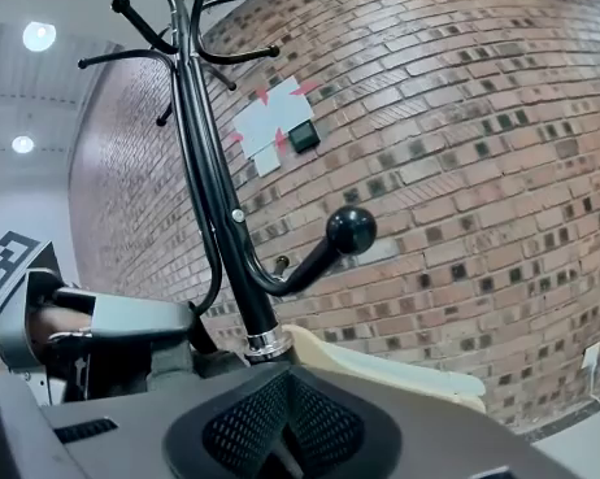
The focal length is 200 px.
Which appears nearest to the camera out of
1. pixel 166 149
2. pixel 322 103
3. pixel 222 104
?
pixel 322 103

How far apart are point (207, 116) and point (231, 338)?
3.105ft

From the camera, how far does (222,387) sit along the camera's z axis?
6.9 cm

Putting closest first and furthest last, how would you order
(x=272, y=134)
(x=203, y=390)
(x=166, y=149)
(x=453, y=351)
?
(x=203, y=390) < (x=453, y=351) < (x=272, y=134) < (x=166, y=149)

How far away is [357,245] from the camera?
8.2 centimetres

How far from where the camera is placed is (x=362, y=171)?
0.588 meters

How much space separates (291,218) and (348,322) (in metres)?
0.414

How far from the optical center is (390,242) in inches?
22.24

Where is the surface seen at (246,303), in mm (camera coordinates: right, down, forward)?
(-52, 61, 178)

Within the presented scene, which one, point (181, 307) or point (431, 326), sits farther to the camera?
point (431, 326)

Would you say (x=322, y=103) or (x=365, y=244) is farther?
(x=322, y=103)

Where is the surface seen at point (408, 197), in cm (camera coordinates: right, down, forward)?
(31.5, -12.8, 53.9)

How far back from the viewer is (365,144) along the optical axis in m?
0.579

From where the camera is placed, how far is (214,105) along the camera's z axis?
0.828 meters

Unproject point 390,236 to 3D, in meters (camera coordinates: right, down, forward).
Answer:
(0.270, -0.012, 0.565)

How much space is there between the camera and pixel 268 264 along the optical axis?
0.745m

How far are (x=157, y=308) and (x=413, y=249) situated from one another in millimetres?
609

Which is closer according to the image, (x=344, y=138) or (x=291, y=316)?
(x=344, y=138)

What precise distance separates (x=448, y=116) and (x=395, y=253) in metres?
0.453

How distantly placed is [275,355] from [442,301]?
571 mm

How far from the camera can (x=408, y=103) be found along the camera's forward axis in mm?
517

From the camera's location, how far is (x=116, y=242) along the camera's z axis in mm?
1481

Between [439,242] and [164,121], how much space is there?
2.365ft
